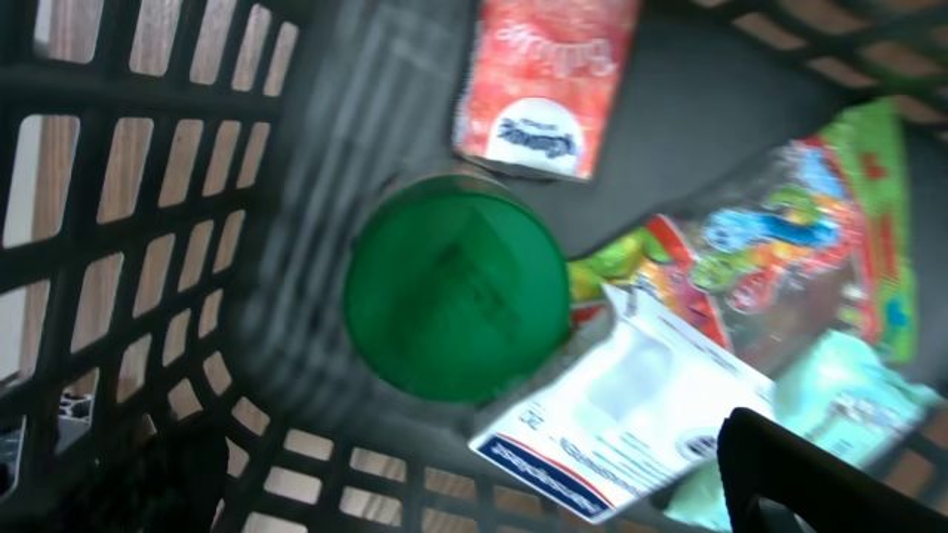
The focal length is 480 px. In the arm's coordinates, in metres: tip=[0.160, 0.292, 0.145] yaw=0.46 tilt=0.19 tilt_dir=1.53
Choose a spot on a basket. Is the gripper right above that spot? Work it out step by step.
Basket: pixel (215, 120)
Going straight down, the gripper lands at: (458, 339)
Gap right in the image ≈ -0.070 m
Gap up in the image ≈ 0.060 m
Image right, in the arm's axes = (cos(yaw), sin(yaw)) = (cos(0.46), sin(0.46)) = (0.896, 0.444)
Image up, in the arm's axes = (-sin(yaw), cos(yaw)) = (-0.444, 0.896)
Move = gap right · image right + gap up · image up = -0.070 · (0.896, 0.444) + 0.060 · (-0.444, 0.896) = (-0.089, 0.023) m
Goal = tip + move = (0.160, 0.292) + (-0.089, 0.023) = (0.071, 0.315) m
Distance to move = √((-0.089)² + 0.023²) = 0.092 m
Lined up (within 0.02 m)? 0.092 ≥ 0.02, so no
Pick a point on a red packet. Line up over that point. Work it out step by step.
Red packet: pixel (551, 49)
Going straight down, the gripper lands at: (458, 339)
Gap right in the image ≈ 0.037 m
Gap up in the image ≈ 0.086 m
Image right, in the arm's axes = (cos(yaw), sin(yaw)) = (cos(0.46), sin(0.46)) = (0.896, 0.444)
Image up, in the arm's axes = (-sin(yaw), cos(yaw)) = (-0.444, 0.896)
Move = gap right · image right + gap up · image up = 0.037 · (0.896, 0.444) + 0.086 · (-0.444, 0.896) = (-0.005, 0.093) m
Goal = tip + move = (0.160, 0.292) + (-0.005, 0.093) = (0.155, 0.385) m
Distance to move = √((-0.005)² + 0.093²) = 0.093 m
Already lined up (within 0.02 m)? 0.093 ≥ 0.02, so no
